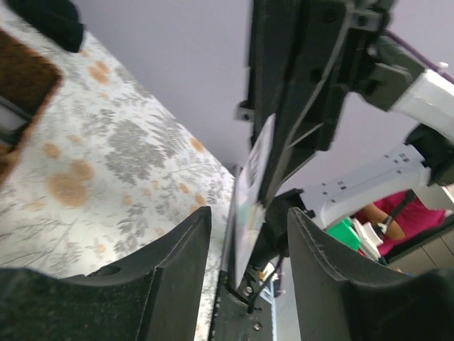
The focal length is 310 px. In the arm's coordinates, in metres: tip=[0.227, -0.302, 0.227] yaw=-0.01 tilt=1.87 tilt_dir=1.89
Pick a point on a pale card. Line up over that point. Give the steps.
Pale card: at (251, 177)
Where the gripper would land: below the picture
Error right in the picture: about -0.004 m
Error up in the picture: about 0.028 m
Picture right, in the arm's axes = (cos(yaw), sin(yaw)) = (cos(-0.01), sin(-0.01)) = (1.000, -0.010)
Picture up, in the arm's axes = (-sin(yaw), cos(yaw)) = (0.010, 1.000)
Move = error right * picture right + error up * picture up = -0.004 * (1.000, -0.010) + 0.028 * (0.010, 1.000) = (-0.004, 0.028) m
Goal = tip + move = (0.227, -0.302) + (-0.004, 0.028) = (0.223, -0.274) m
Distance to move = sqrt((-0.004)^2 + 0.028^2) = 0.028 m
Lined up already (within 0.02 m)? 0.028 >= 0.02, so no
